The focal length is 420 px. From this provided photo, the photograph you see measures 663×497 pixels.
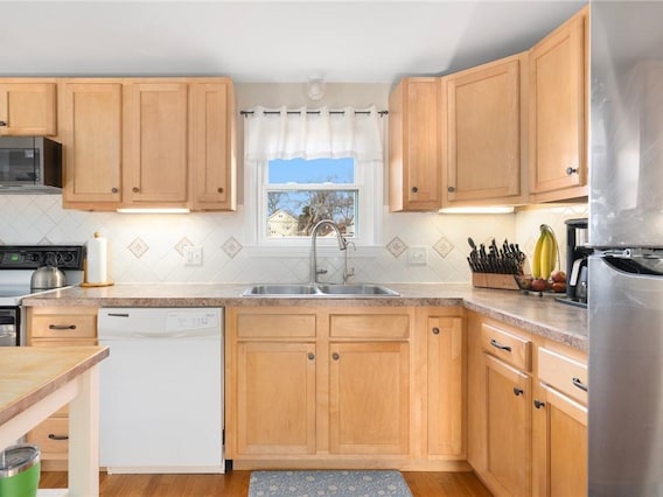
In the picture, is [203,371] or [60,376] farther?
[203,371]

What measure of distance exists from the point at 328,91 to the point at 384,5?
911mm

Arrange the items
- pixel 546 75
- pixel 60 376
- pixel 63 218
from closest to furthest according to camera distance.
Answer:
pixel 60 376 → pixel 546 75 → pixel 63 218

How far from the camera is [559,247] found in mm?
2406

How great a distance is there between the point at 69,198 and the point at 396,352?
209 centimetres

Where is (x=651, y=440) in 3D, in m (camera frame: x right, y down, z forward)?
(0.66, 0.40, 0.89)

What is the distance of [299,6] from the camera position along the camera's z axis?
1.96 meters

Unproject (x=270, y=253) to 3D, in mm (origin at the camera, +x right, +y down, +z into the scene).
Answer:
(-414, 36, 2806)

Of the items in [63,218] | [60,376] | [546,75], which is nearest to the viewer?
[60,376]

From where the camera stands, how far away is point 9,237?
8.87 ft

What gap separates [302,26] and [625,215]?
1781mm

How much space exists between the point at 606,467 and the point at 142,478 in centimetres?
209

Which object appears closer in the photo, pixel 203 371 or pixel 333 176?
pixel 203 371

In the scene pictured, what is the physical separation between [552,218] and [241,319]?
184 cm

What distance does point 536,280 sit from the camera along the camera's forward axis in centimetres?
228

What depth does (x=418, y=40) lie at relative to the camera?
7.54 feet

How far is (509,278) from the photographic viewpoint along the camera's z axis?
7.99ft

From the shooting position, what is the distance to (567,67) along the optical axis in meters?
1.86

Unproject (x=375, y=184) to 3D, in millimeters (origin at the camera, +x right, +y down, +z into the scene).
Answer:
(297, -434, 2873)

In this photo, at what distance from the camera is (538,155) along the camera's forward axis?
6.89ft

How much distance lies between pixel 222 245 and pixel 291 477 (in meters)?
1.46

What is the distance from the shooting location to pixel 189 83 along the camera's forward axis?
8.10 feet

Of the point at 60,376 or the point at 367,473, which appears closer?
the point at 60,376
